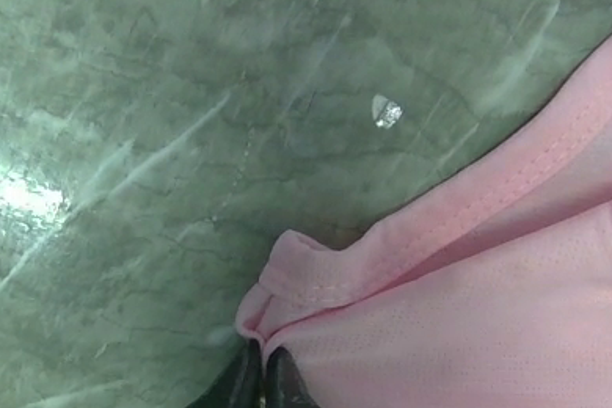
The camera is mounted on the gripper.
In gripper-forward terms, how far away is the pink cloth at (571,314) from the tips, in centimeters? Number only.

1.7

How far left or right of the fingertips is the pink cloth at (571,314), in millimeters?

right: 80

